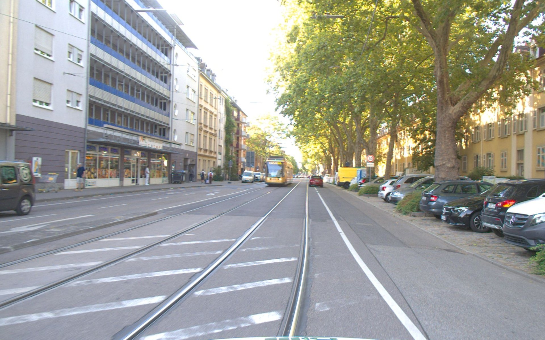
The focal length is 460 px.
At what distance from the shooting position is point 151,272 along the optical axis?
679cm

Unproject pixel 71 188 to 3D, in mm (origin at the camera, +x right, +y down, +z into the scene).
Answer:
(-13242, 1305, 29553)

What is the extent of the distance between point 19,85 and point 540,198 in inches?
947

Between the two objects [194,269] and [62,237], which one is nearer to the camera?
[194,269]

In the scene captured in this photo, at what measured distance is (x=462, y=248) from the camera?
1131cm

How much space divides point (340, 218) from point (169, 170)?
3598cm

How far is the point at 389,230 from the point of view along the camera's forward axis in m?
14.2

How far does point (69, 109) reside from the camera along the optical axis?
28.9 metres

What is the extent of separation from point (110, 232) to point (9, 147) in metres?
15.3

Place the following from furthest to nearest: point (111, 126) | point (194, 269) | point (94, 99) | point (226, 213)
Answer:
point (111, 126) > point (94, 99) > point (226, 213) > point (194, 269)

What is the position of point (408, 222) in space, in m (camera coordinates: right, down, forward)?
(5.00, 2.00, 17.45)

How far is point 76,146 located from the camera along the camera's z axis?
98.2ft

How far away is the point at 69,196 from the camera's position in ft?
84.3

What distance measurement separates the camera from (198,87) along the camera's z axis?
6316 centimetres

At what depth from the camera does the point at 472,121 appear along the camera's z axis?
50.2 m

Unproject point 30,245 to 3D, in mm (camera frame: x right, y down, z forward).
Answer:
(-4682, 1419, 8718)

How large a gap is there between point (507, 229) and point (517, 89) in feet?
61.7

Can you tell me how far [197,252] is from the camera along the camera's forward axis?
8.78 meters

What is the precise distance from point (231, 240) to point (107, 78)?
3237 centimetres

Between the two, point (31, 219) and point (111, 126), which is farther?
point (111, 126)

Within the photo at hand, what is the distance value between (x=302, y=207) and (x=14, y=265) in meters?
15.2

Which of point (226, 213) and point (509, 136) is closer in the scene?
point (226, 213)

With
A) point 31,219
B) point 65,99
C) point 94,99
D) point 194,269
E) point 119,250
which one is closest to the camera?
point 194,269
